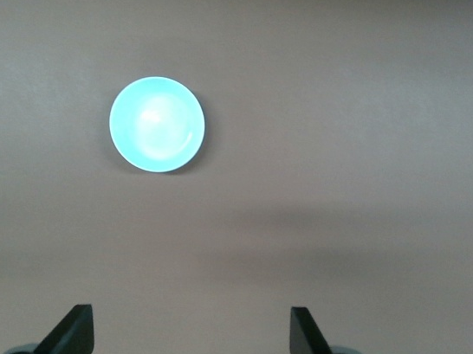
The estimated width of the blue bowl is 12.1 cm.
